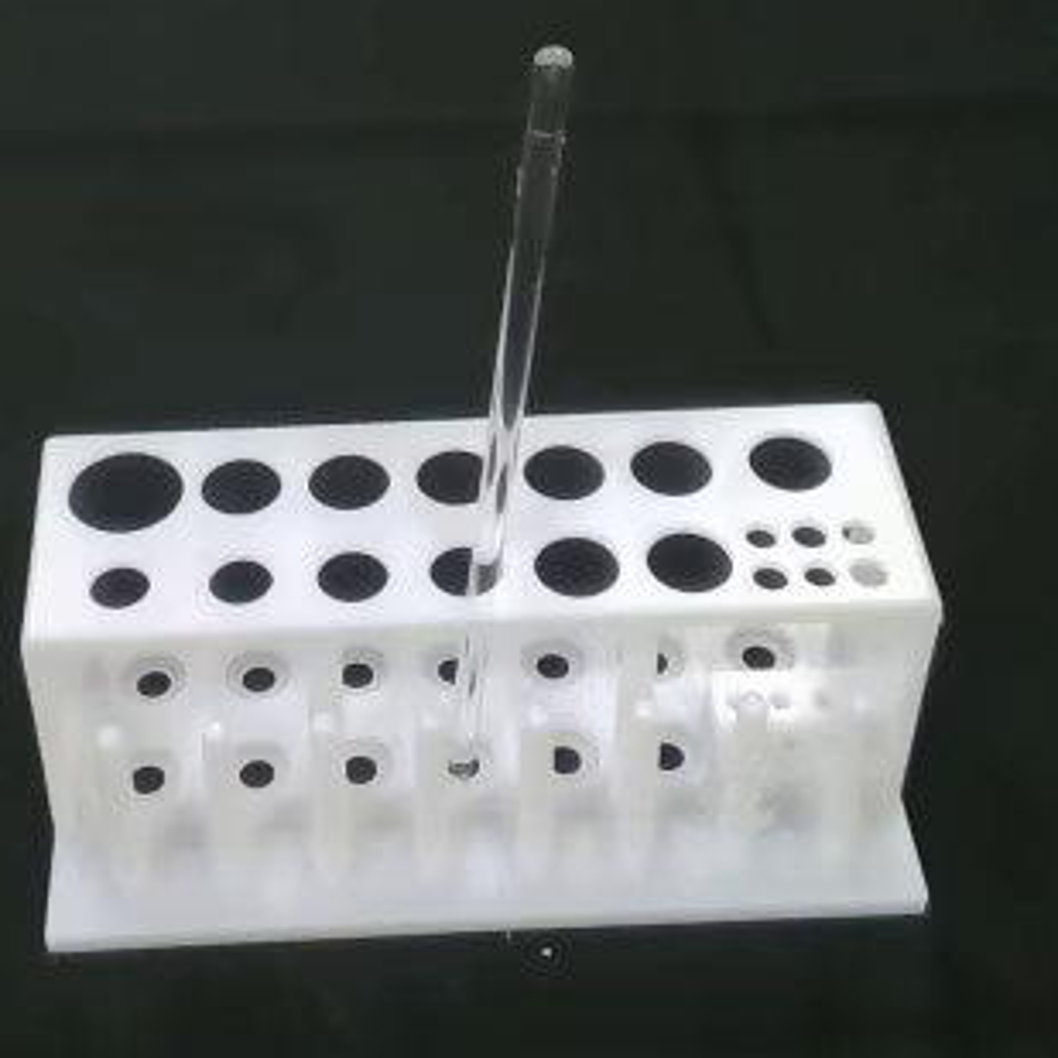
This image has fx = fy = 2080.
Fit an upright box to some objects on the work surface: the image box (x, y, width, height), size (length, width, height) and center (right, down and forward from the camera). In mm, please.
white test tube rack: [24, 404, 918, 548], [225, 95, 94], [-14, 38, 566] mm

